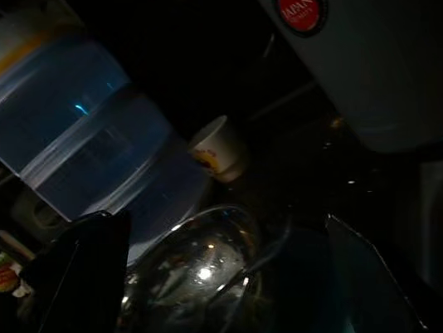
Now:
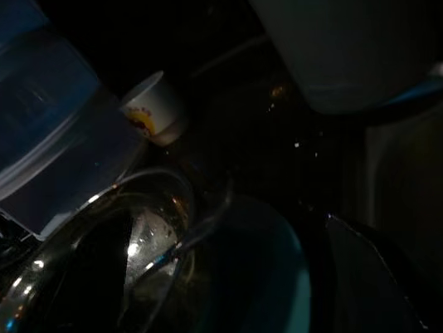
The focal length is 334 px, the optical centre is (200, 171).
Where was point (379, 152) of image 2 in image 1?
[434, 187]
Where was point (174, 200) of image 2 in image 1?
[242, 232]
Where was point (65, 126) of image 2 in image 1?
[144, 168]
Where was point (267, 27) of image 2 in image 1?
[318, 81]
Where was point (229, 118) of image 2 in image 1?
[287, 156]
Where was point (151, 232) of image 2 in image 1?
[221, 260]
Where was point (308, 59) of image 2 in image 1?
[357, 106]
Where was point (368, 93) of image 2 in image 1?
[418, 133]
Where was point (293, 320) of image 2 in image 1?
out of view
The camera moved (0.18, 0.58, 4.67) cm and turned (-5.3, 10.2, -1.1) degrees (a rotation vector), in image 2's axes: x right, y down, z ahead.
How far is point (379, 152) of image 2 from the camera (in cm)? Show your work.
In image 1: (434, 187)
Lens distortion: too large to triangulate
Estimated depth ~ 28.7 cm
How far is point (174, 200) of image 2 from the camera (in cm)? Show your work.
In image 1: (242, 232)
Lens distortion: small
Without the rotation = (242, 232) rotated by (5.3, -10.2, 1.1) degrees = (181, 200)
Disparity in x = 181 - 174 = 7 px, too small to triangulate
Estimated depth ~ 19.0 cm
